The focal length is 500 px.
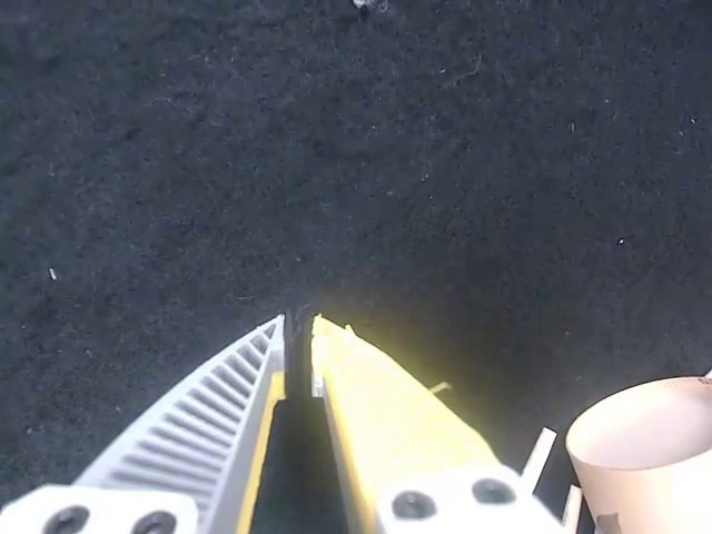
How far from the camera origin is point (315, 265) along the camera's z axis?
0.15m

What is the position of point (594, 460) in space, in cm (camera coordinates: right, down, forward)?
(7.7, 6.1, 15.5)

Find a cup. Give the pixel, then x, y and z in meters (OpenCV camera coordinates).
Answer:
[645,446], at (0.090, 0.055, 0.150)

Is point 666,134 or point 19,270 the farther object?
point 666,134

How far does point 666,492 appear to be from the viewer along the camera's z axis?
0.433 ft

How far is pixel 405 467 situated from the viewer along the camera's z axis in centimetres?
8.2

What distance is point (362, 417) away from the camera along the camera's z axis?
0.314 ft

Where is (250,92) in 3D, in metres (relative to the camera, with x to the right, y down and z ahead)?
(-0.027, -0.049, 0.149)

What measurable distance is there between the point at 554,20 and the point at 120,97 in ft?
0.48

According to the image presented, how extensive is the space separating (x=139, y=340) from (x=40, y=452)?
3.7cm

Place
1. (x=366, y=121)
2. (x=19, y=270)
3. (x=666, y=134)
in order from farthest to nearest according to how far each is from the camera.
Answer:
1. (x=666, y=134)
2. (x=366, y=121)
3. (x=19, y=270)

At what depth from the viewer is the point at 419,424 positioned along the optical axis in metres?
0.09

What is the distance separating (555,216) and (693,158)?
0.218 ft

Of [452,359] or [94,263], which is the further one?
[452,359]

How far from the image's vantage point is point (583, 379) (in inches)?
7.04

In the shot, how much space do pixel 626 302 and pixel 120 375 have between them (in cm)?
17.1

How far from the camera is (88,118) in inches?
5.41

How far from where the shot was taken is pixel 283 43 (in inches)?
5.98
